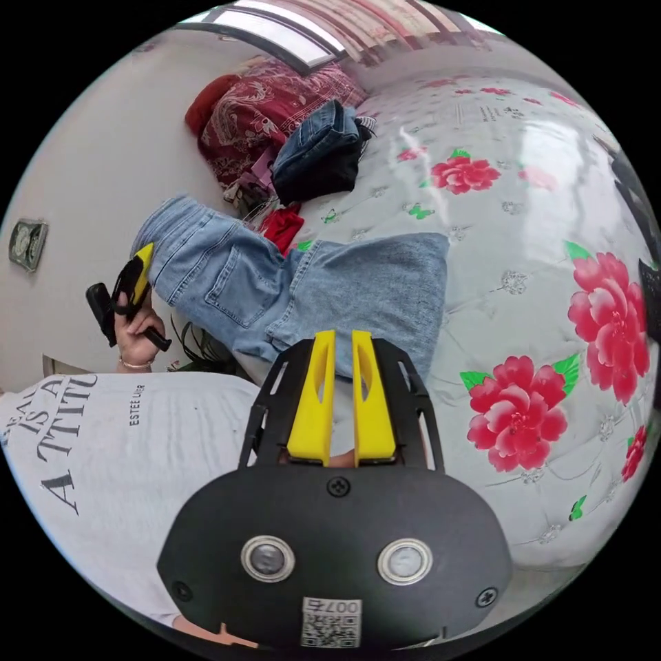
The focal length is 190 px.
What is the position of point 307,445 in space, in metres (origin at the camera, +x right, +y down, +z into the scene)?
(-0.009, 0.036, 0.062)

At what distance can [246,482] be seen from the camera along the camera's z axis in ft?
0.146

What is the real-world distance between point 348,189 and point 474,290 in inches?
18.79

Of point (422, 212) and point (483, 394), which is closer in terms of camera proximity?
point (483, 394)

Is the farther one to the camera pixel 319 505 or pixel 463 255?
pixel 463 255

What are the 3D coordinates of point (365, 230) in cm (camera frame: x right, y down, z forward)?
(7.4, -25.1, 40.1)

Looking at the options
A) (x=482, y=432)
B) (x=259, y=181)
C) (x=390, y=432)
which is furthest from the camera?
(x=259, y=181)

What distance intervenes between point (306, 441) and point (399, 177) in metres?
0.572

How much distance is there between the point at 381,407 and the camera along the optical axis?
0.073 m

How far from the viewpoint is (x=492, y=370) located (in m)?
0.197

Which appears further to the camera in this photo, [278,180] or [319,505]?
[278,180]

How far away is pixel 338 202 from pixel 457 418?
60.8 centimetres

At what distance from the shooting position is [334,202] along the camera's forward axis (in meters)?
0.511

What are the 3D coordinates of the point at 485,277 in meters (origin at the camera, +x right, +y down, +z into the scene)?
(0.224, -0.093, 0.225)

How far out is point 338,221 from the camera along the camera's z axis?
0.472 metres

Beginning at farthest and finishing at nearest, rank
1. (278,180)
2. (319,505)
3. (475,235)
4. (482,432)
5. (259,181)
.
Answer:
(259,181) → (278,180) → (475,235) → (482,432) → (319,505)

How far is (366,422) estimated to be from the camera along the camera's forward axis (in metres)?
0.068

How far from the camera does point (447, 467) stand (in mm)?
196

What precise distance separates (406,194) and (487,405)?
442 millimetres

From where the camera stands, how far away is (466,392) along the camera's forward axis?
21.3 cm

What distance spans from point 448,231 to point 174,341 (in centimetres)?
155.3

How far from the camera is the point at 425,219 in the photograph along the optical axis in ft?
1.018
